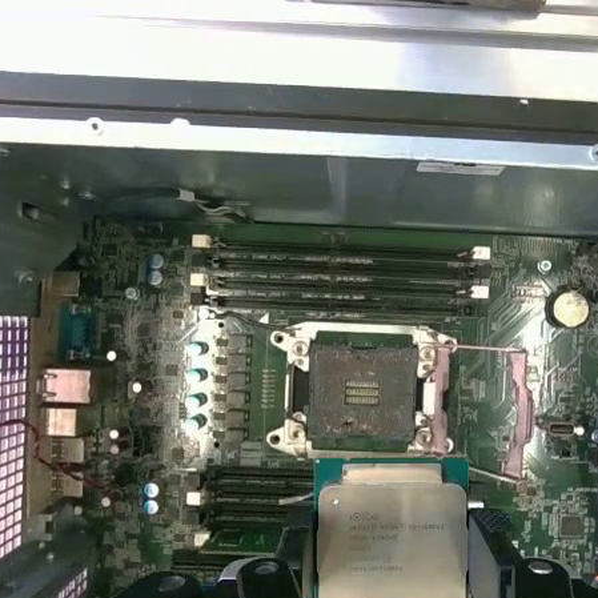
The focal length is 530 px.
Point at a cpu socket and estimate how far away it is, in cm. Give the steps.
Position in the image: (366, 385)
Edge pixels: (285, 388), (445, 392)
Size in pixels = √((445 - 285)² + (392 - 388)²) = 160 px
Real size ≈ 8.8 cm
Distance from the camera = focal length · real size / size in pixels = 530 · 8.8 / 160 = 29.1 cm
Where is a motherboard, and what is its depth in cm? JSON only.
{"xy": [221, 358], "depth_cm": 29.3}
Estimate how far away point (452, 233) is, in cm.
29.4
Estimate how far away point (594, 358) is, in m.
0.299
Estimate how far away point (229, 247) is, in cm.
29.1
